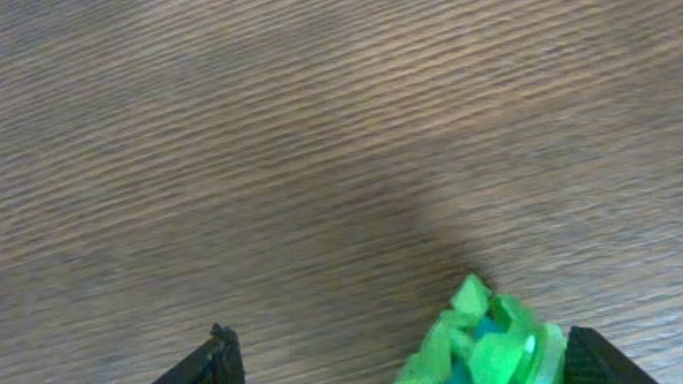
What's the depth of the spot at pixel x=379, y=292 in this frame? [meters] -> 0.141 m
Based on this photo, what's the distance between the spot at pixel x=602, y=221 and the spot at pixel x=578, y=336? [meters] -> 0.055 m
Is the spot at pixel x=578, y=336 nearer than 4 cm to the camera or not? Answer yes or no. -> No
